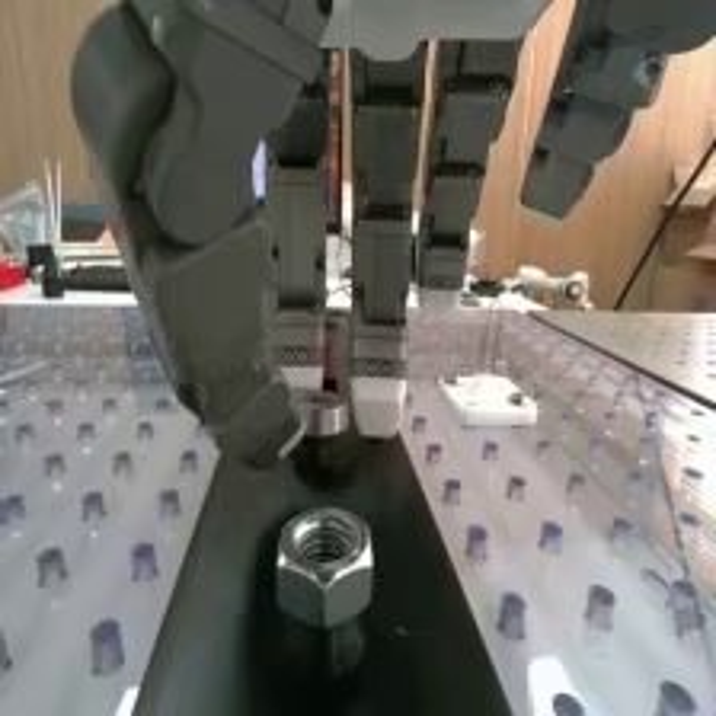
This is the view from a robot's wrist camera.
From this photo, how wide is the hex nut at (324, 567) in centimeters? Tell me briefly. -> For the hex nut at (324, 567), the width is 1.8 centimeters.
Please estimate how far the hex nut at (324, 567) lies from the black plate at (420, 599). Give it in centimeters. Use a full sentence. -> A straight line from the hex nut at (324, 567) to the black plate at (420, 599) would be 3.0 centimeters long.
Which of the black plate at (420, 599) and the bearing at (324, 413) is at the front, depth-wise? Use a full sentence. -> Weighing the black plate at (420, 599) against the bearing at (324, 413) for camera distance, the nearer is the black plate.
